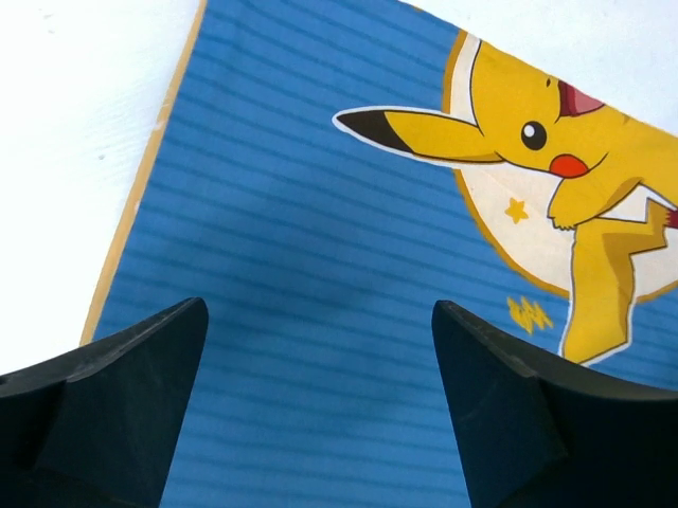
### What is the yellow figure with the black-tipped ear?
It is a printed picture of the cartoon character Pikachu.

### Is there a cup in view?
No, there is no cup in view.

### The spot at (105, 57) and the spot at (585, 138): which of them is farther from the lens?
The spot at (585, 138)

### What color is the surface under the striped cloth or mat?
The surface underneath is white.

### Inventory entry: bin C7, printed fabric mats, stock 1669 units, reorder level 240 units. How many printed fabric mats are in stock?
There are 1669 units in stock.

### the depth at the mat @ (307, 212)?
About 22.6 cm

